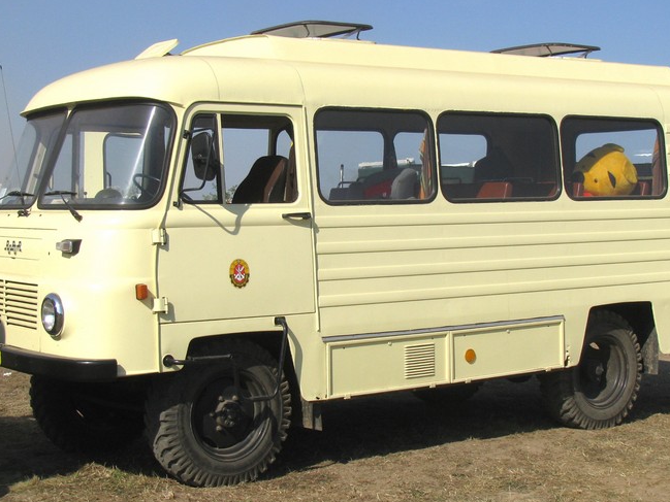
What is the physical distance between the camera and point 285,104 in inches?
288

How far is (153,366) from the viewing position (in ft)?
21.5

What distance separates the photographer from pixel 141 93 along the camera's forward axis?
6.83 m

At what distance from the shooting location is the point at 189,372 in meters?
6.86

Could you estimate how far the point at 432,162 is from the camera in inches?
317

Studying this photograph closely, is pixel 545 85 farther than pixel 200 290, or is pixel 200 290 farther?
pixel 545 85

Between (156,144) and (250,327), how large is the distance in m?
1.35

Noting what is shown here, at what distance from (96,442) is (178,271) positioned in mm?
2044

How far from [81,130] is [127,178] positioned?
65cm

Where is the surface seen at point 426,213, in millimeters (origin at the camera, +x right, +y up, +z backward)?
(694, 281, -7908)

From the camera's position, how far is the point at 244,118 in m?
7.22

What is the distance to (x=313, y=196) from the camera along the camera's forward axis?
7.34m

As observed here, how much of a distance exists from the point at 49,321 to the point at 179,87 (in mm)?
1716

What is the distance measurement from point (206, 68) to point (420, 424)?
12.9 ft

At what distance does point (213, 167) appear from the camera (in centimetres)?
689

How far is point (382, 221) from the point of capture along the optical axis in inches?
301

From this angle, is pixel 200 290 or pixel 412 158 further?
pixel 412 158

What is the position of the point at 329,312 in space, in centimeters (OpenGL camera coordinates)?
(-4, -44, -736)

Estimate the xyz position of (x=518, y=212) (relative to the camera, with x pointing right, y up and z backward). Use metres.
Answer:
(1.48, 0.31, -8.42)

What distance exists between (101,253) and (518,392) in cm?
588

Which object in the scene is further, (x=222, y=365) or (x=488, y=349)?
(x=488, y=349)
